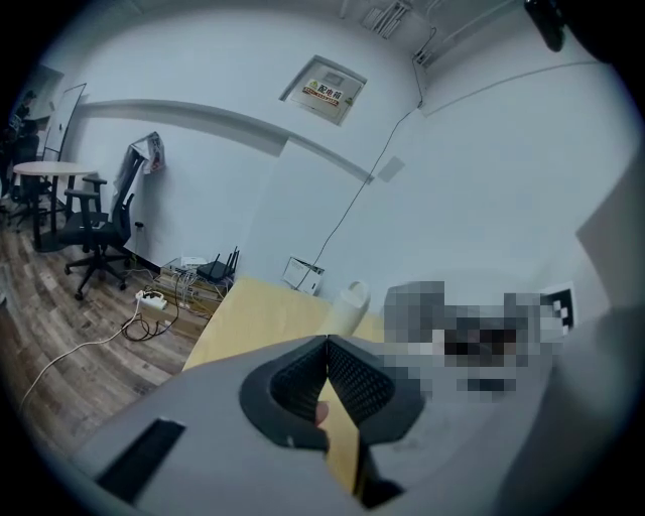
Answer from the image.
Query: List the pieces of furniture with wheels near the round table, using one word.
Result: Chair
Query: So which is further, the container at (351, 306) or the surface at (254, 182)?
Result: the surface at (254, 182)
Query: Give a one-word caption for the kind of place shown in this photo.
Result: Office
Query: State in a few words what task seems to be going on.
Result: Gripper reaching over a table
